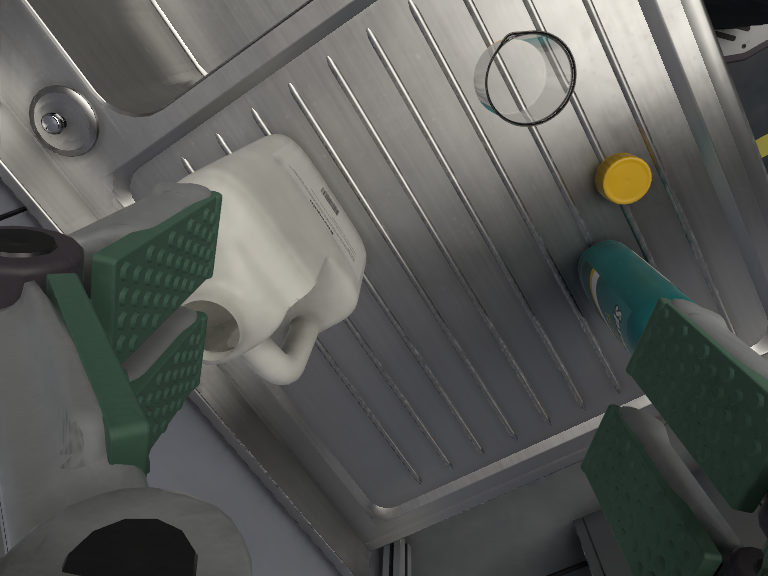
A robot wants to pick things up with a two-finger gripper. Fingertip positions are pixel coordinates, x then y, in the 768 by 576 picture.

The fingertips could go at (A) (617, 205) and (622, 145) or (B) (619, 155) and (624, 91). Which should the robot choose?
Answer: A

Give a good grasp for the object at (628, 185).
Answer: [[599, 207], [639, 145]]

